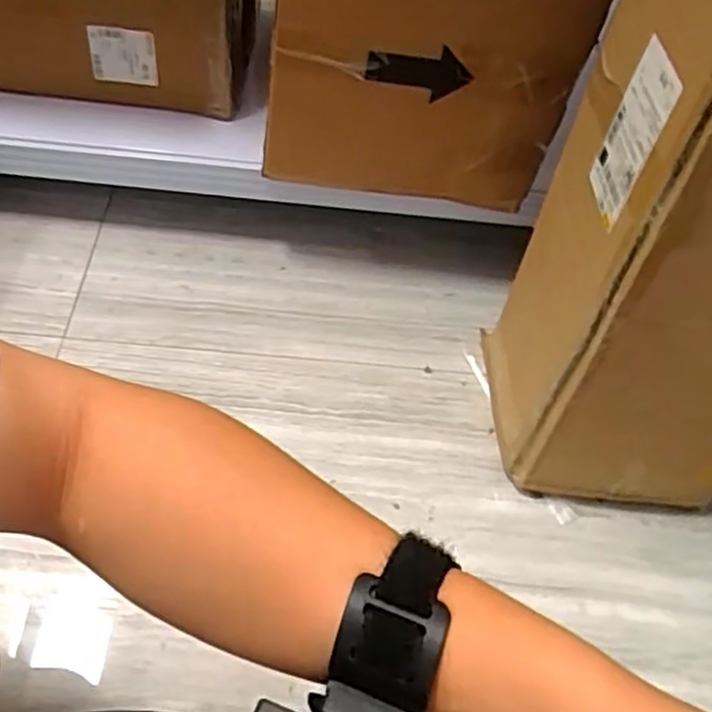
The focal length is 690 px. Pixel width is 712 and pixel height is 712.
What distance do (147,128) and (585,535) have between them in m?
0.682

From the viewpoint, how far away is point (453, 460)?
791 mm

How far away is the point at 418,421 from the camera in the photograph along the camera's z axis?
811 millimetres

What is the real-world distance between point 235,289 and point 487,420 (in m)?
0.343

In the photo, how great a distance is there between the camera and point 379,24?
2.040 feet

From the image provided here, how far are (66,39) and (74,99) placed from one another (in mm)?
77

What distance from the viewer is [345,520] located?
0.279 m

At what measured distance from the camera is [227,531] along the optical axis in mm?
265

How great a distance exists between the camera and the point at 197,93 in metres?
0.845

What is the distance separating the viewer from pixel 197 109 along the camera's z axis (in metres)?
0.856

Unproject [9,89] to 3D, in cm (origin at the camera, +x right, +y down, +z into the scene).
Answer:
(-45.2, -34.7, 83.4)

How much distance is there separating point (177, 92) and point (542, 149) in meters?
0.452

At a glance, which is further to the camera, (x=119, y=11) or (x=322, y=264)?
(x=322, y=264)

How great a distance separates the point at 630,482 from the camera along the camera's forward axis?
744 mm

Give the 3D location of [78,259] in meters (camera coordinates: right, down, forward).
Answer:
(-0.365, -0.126, 0.872)

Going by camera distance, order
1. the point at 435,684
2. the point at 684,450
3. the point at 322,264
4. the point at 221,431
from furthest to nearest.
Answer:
1. the point at 322,264
2. the point at 684,450
3. the point at 221,431
4. the point at 435,684

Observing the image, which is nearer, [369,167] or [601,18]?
[601,18]

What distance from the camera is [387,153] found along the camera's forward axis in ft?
2.442

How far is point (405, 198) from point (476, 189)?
0.083 m

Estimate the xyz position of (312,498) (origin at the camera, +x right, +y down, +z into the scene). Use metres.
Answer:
(-0.018, 0.055, 0.281)

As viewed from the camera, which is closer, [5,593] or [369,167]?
[5,593]

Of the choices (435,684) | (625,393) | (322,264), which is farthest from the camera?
(322,264)

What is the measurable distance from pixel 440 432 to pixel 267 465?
1.765 feet
